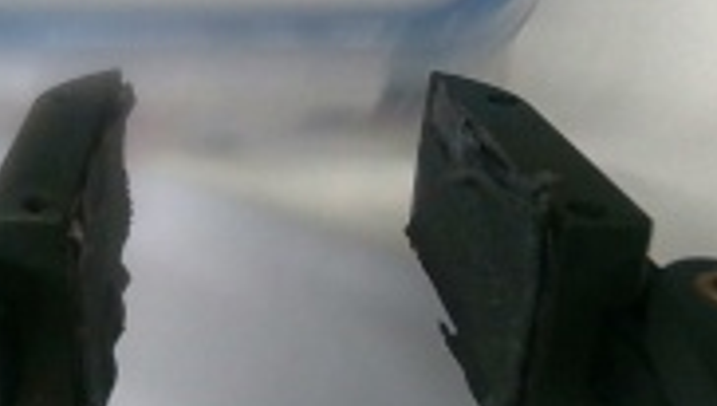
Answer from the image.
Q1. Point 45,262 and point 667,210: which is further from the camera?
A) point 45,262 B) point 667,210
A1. B) point 667,210

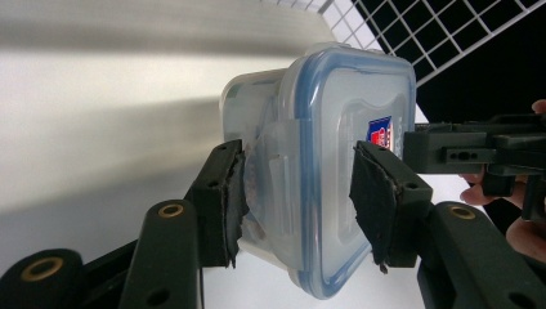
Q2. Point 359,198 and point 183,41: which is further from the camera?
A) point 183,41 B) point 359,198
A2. A) point 183,41

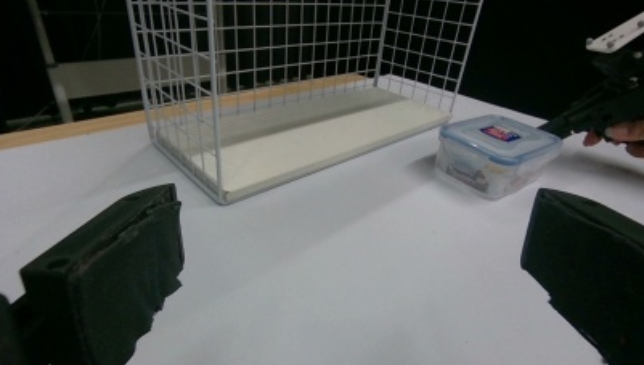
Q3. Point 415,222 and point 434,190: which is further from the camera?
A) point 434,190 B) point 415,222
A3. A) point 434,190

